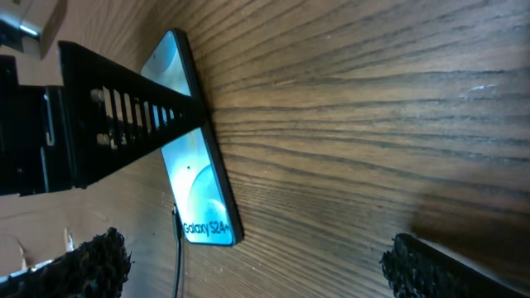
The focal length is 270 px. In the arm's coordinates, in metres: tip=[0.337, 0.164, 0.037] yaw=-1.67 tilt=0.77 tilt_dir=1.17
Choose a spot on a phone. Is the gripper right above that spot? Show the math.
Phone: pixel (207, 209)
Going straight down, the gripper lands at: (332, 203)
Offset right in the image: about -0.093 m
Offset up in the image: about -0.032 m
Image right, in the arm's axes = (cos(yaw), sin(yaw)) = (cos(-1.67), sin(-1.67)) = (-0.099, -0.995)
Image up, in the arm's axes = (-sin(yaw), cos(yaw)) = (0.995, -0.099)
Move = offset right * image right + offset up * image up = -0.093 * (-0.099, -0.995) + (-0.032) * (0.995, -0.099) = (-0.023, 0.096) m
Target = tip + move = (0.337, 0.164) + (-0.023, 0.096) = (0.314, 0.260) m
Distance to move = sqrt((-0.023)^2 + 0.096^2) = 0.099 m
Lined up (within 0.02 m)? 0.099 >= 0.02, so no
